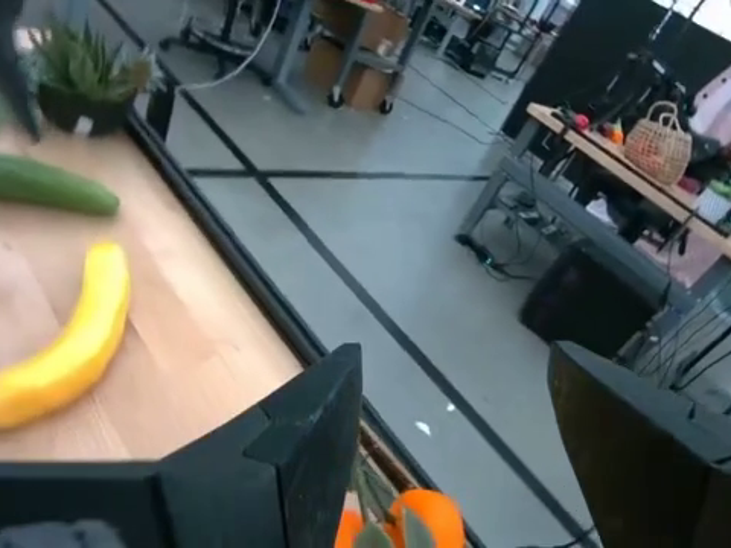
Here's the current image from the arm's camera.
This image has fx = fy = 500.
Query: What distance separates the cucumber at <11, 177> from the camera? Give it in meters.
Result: 0.45 m
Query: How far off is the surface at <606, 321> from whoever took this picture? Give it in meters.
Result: 2.13 m
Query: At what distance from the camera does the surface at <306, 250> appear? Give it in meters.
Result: 2.09 m
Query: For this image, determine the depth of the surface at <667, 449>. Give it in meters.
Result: 0.06 m
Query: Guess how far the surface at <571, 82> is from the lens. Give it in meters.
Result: 3.82 m
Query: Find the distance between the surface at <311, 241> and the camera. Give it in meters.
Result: 2.17 m
